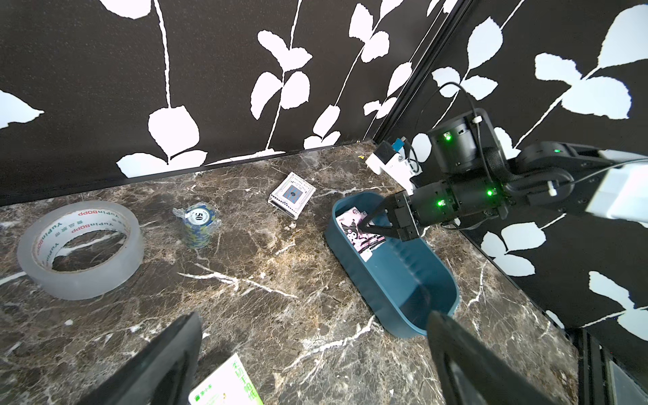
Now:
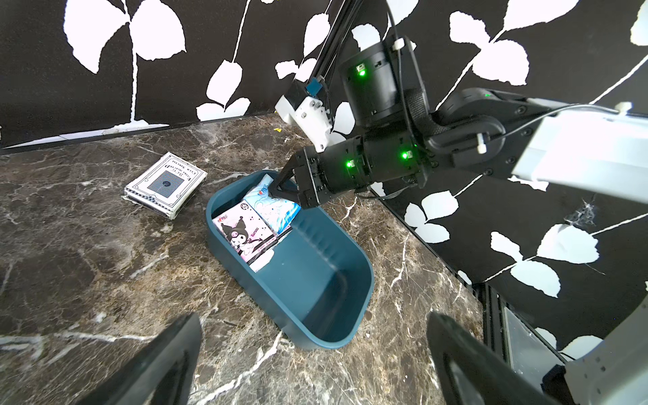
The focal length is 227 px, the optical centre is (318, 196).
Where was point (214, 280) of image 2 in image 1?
[324, 267]
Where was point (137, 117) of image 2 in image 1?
[269, 147]
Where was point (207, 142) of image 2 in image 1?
[312, 165]
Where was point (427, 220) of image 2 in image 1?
[508, 251]
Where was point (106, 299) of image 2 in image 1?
[264, 265]
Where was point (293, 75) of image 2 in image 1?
[375, 112]
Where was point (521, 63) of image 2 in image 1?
[620, 98]
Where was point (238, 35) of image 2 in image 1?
[342, 87]
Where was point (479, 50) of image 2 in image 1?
[569, 86]
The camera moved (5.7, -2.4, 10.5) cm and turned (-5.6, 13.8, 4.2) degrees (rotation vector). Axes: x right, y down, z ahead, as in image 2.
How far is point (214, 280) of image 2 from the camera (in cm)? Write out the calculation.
Match in image 1: (324, 267)
Lens distortion: small
With the camera's turn undone = (324, 267) rotated by (5.6, -13.8, -4.2) degrees = (274, 246)
Parallax in x = 274 - 214 = 60 px
Pixels from centre = 274 - 318 = -44 px
Depth = (focal length × move right - pixels from centre × move ahead) / parallax = (227 × 5.7 - (-44) × 10.5) / 60 = (1293.9 - (-462)) / 60 = 1755.9 / 60 = 29.3 cm
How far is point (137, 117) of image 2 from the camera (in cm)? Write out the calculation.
Match in image 1: (269, 147)
Lens distortion: small
With the camera's turn undone = (269, 147) rotated by (5.6, -13.8, -4.2) degrees = (200, 124)
Parallax in x = 200 - 137 = 63 px
Pixels from centre = 200 - 318 = -118 px
Depth = (focal length × move right - pixels from centre × move ahead) / parallax = (227 × 5.7 - (-118) × 10.5) / 63 = (1293.9 - (-1239)) / 63 = 2532.9 / 63 = 40.2 cm
